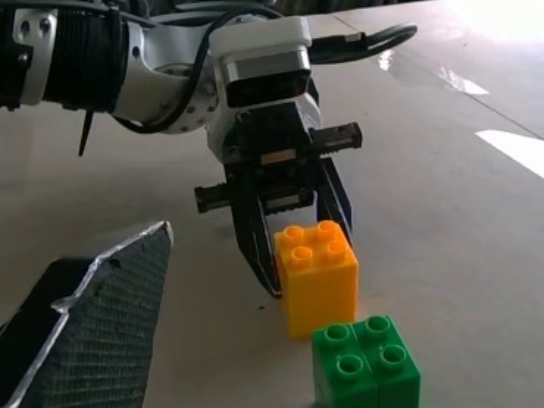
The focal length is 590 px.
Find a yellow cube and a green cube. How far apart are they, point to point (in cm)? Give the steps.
Yellow cube: at (318, 264), depth: about 25.2 cm
Green cube: at (366, 377), depth: about 19.6 cm
Difference in the image plane: about 3.4 cm
Depth difference = 25.2 - 19.6 = 5.6 cm
Straight-line distance = sqrt(difference in the image plane^2 + depth difference^2) = sqrt(3.4^2 + 5.6^2) = 6.6 cm
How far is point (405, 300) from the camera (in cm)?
28.6
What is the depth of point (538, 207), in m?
0.357
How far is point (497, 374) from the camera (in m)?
0.243
